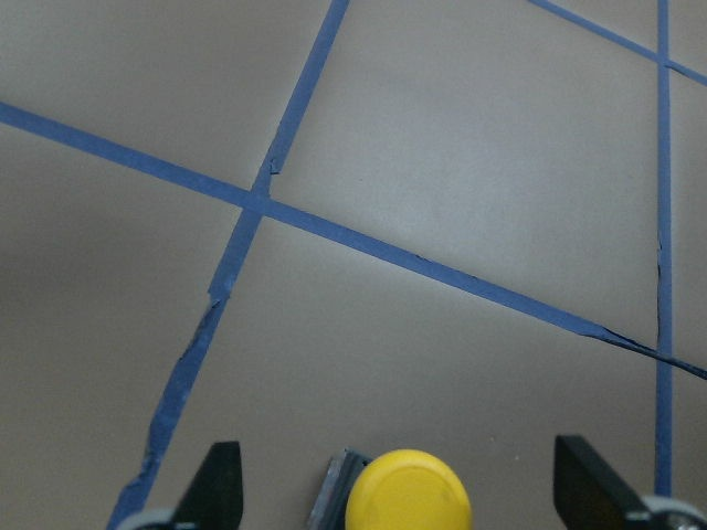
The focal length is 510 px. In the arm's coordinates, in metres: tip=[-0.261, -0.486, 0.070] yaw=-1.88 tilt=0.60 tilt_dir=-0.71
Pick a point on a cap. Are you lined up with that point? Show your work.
Cap: pixel (399, 488)
Where the gripper would land if lowered straight down: (393, 449)
Offset right in the image ≈ -0.001 m
Offset up in the image ≈ -0.011 m
Image right, in the arm's axes = (cos(yaw), sin(yaw)) = (cos(-1.88), sin(-1.88)) = (-0.304, -0.953)
Image up, in the arm's axes = (-sin(yaw), cos(yaw)) = (0.953, -0.304)
Move = offset right · image right + offset up · image up = -0.001 · (-0.304, -0.953) + (-0.011) · (0.953, -0.304) = (-0.010, 0.004) m
Goal = tip + move = (-0.261, -0.486) + (-0.010, 0.004) = (-0.271, -0.482) m
Length of the move = √((-0.010)² + 0.004²) = 0.011 m
Lined up (within 0.02 m)? 0.011 < 0.02, so yes
